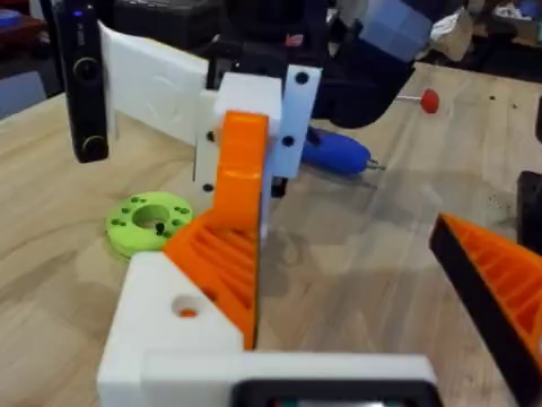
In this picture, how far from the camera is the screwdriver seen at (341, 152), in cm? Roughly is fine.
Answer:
51
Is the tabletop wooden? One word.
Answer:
Yes
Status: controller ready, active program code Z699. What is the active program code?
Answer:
The active program code is Z699.
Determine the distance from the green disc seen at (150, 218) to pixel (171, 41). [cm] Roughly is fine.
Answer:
41
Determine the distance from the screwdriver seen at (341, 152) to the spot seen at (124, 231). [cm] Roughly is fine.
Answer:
27
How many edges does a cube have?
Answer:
A cube has twelve edges.
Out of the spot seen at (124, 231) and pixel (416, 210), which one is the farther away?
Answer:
pixel (416, 210)
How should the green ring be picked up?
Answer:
Grip its outer edge.
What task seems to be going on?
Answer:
A robot arm with grippers seems to be working with parts and tools on a table.
